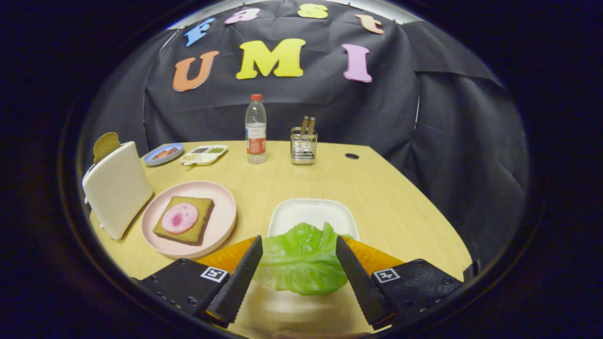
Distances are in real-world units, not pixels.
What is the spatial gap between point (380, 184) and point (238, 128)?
0.738 meters

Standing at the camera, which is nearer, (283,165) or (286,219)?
(286,219)

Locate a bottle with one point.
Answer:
(256, 129)

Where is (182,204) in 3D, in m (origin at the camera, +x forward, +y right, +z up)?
(0.217, -0.242, -0.071)

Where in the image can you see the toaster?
[117,188]

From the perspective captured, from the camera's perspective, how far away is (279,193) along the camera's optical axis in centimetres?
33.6

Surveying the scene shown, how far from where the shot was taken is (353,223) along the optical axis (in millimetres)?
240

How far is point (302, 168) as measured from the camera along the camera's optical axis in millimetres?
458

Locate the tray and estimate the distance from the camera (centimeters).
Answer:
(313, 213), 27.5 centimeters

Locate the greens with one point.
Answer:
[301, 261]

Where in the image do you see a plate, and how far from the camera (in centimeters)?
(221,226), 21.4 centimeters

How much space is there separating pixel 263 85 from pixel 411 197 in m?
0.843

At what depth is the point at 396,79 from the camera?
60.5cm

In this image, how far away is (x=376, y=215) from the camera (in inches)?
10.95

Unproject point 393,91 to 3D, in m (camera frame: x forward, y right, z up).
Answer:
(0.652, 0.514, 0.549)

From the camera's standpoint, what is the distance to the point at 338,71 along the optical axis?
61.7 cm

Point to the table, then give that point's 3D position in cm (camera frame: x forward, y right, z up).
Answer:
(377, 188), at (37.1, 18.9, -4.8)

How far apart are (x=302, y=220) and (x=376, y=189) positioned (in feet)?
0.742

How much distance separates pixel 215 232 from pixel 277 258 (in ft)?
0.399

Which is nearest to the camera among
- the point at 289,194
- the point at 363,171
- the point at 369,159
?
the point at 289,194

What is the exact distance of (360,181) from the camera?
0.399m

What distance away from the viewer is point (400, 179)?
419 mm

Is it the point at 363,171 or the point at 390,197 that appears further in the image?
the point at 363,171
